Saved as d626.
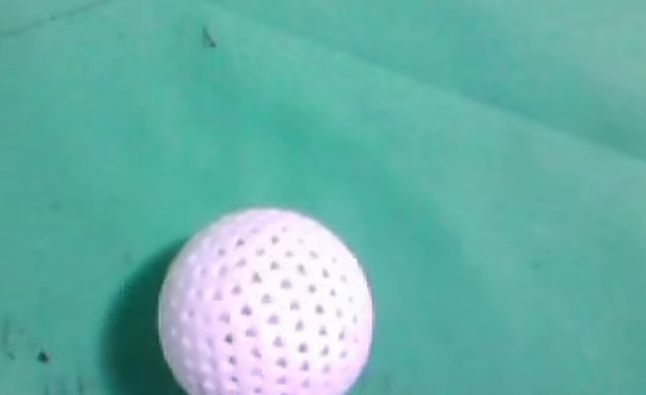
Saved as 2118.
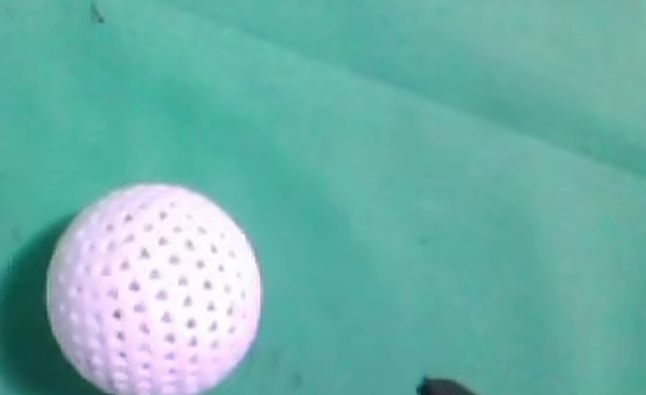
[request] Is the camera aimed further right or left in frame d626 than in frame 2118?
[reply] Left.
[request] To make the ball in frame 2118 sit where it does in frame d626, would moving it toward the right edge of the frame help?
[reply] Yes.
